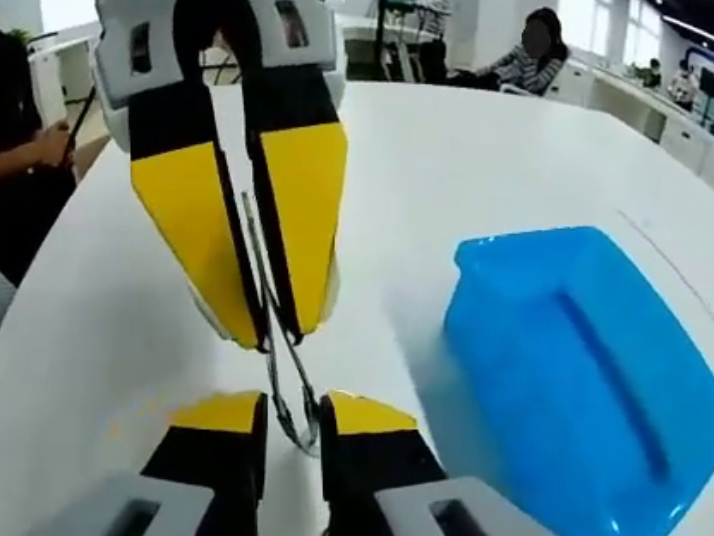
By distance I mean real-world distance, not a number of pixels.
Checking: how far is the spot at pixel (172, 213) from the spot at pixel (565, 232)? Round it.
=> Best guess: 8 in.
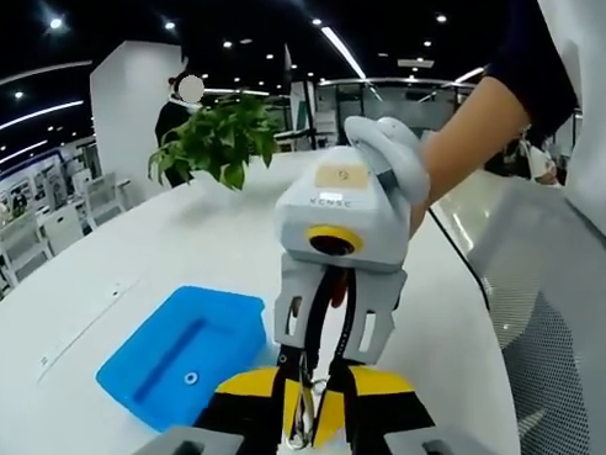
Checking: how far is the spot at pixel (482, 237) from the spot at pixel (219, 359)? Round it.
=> Best guess: 17 in.
